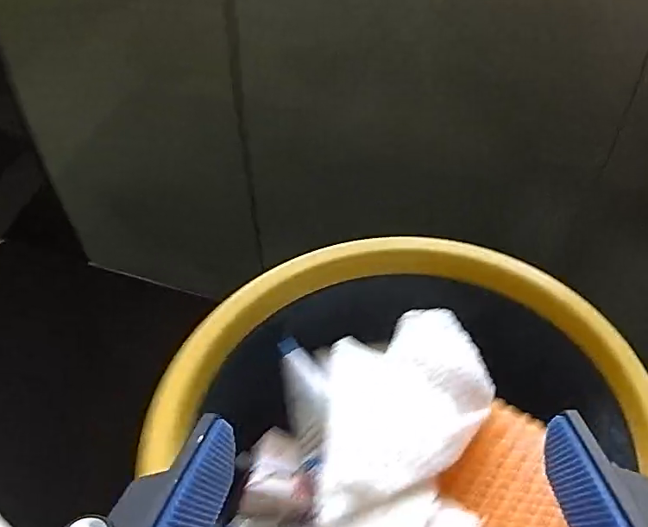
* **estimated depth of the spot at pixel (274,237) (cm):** 74.0
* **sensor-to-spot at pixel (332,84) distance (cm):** 51.4
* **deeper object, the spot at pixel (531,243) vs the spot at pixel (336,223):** spot at pixel (336,223)
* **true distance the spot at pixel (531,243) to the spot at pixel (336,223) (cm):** 24.4
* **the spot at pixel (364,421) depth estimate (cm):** 20.0
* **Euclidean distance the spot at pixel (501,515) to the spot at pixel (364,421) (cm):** 6.7
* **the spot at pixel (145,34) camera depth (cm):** 53.2
